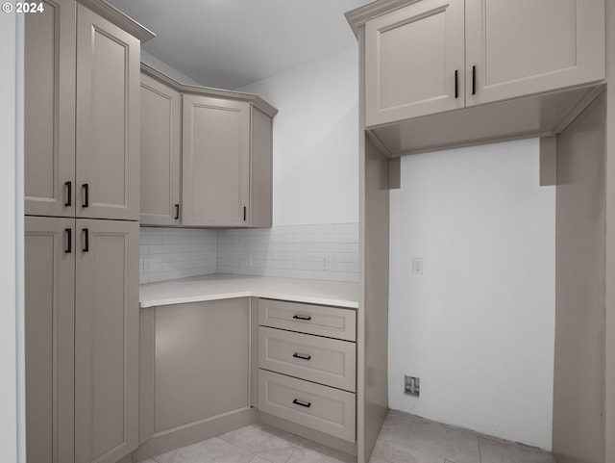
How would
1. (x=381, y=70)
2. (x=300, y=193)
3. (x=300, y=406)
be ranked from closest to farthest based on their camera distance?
1. (x=381, y=70)
2. (x=300, y=406)
3. (x=300, y=193)

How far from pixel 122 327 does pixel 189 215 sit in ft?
3.01

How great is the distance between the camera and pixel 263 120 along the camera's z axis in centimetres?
263

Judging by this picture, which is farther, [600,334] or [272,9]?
[272,9]

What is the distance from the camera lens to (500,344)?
6.04 feet

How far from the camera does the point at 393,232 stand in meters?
2.15

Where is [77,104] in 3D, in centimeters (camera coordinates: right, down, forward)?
(-104, -57, 136)

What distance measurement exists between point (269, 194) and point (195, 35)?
1.30 meters

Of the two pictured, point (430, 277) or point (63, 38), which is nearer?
point (63, 38)

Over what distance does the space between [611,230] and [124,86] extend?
2.24 metres

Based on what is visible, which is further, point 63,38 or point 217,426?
point 217,426

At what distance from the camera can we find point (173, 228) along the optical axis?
252 centimetres

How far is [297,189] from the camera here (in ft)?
8.67

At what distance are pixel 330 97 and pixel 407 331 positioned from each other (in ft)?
6.26

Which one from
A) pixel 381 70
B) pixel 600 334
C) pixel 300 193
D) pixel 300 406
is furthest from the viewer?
pixel 300 193

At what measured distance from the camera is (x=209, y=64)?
101 inches

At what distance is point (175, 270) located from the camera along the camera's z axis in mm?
2568

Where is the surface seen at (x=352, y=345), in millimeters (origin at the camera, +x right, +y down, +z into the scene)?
(247, 627, 1662)

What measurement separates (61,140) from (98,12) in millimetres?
663

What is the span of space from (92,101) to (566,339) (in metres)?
2.63

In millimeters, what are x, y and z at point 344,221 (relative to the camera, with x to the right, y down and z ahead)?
(299, -78, 2432)

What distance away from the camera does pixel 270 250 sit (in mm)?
2758

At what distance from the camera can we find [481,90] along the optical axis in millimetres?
1318
